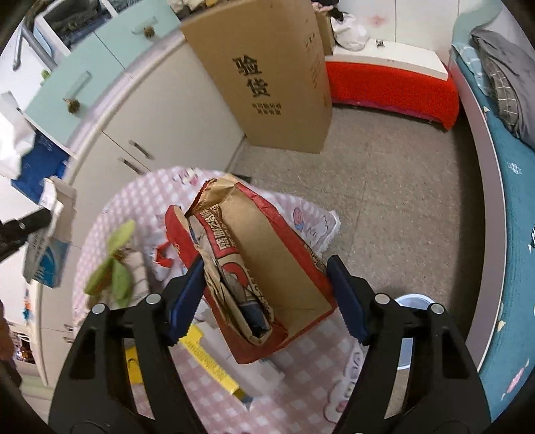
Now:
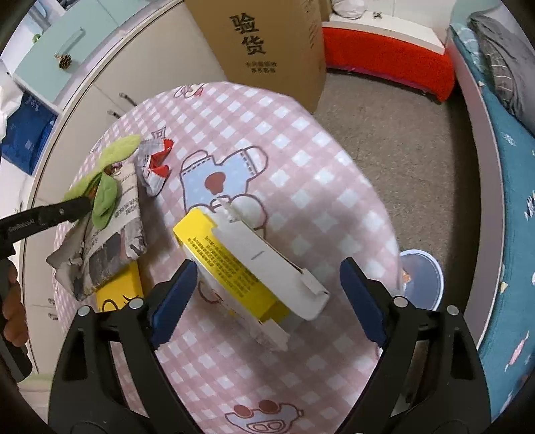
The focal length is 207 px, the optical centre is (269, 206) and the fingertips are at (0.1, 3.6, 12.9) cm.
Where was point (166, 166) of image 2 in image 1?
[170, 259]
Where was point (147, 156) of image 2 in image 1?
[152, 246]
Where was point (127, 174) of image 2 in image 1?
[136, 264]
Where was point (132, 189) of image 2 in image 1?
[143, 281]
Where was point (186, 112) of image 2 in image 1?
[183, 201]
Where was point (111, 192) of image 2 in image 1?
[125, 280]
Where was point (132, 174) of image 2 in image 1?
[140, 265]
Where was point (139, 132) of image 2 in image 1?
[145, 210]
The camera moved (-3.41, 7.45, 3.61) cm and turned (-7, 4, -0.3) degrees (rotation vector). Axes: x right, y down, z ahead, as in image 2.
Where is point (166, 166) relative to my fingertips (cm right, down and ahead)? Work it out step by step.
Same point in image 1: (170, 259)
Lens distortion: too large to triangulate
Depth ~ 18.2 cm
Right of the camera ~ -10.1 cm
Down from the camera ~ -3.9 cm
Offset = (right, down, depth) - fingertips = (-10.1, -3.9, 18.2) - (0.1, 3.6, 12.9) = (-10.2, -7.5, 5.3) cm
Between the fingers? no
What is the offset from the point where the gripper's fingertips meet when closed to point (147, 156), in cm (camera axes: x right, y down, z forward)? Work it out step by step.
Same point in image 1: (152, 246)
Lens distortion: too large to triangulate
Depth ~ 17.9 cm
Right of the camera ~ -12.4 cm
Down from the camera ~ -5.0 cm
Offset = (right, down, depth) - fingertips = (-12.4, -5.0, 17.9) - (0.1, 3.6, 12.9) = (-12.5, -8.6, 5.0) cm
Between the fingers? no
